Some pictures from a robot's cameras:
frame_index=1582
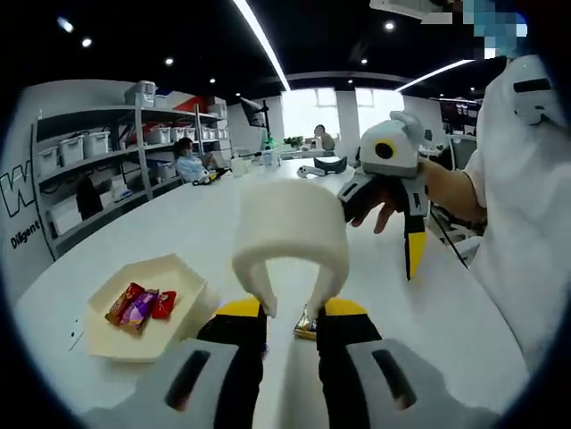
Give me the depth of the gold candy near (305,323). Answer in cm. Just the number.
16.7
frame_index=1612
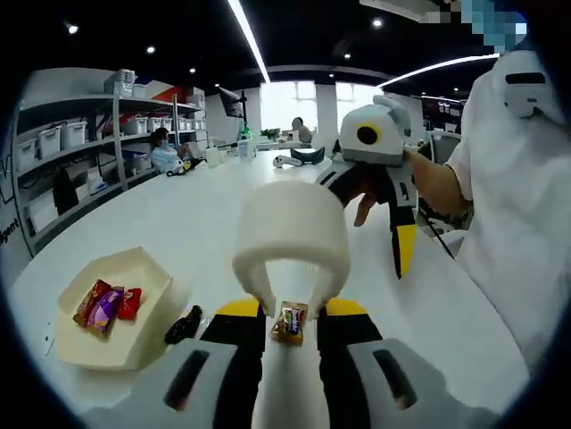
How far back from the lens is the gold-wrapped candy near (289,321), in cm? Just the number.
14.5
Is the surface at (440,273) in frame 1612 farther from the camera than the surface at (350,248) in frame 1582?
No
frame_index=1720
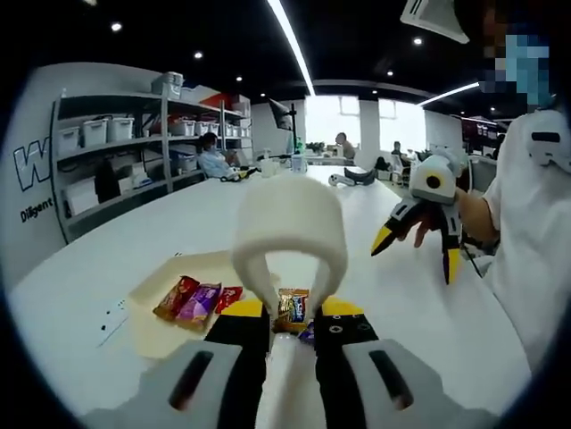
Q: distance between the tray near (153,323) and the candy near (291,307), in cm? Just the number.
18.5
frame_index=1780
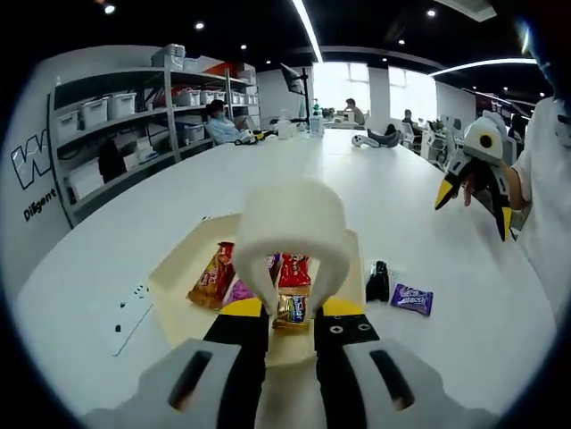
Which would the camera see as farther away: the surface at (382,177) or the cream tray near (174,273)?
surface at (382,177)
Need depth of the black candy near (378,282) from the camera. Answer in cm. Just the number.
15.5
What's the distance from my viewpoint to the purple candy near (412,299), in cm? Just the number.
13.3
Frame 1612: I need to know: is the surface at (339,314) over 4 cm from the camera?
Yes
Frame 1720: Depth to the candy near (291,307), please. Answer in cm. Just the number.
13.3
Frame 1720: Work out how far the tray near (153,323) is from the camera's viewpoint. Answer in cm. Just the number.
15.9
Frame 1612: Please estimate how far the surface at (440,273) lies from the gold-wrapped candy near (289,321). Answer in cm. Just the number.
20.1
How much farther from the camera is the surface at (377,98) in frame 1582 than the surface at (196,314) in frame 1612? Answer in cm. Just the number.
448.6
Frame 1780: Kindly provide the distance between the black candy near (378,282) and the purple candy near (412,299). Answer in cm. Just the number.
3.9
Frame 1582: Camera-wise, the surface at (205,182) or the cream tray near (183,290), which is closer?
cream tray near (183,290)
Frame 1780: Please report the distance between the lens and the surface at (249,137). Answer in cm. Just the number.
98.7
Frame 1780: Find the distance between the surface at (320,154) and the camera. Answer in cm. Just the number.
65.9
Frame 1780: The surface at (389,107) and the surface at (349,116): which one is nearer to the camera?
surface at (349,116)
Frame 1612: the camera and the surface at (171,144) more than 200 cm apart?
Yes
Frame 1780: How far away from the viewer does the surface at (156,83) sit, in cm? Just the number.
156.9
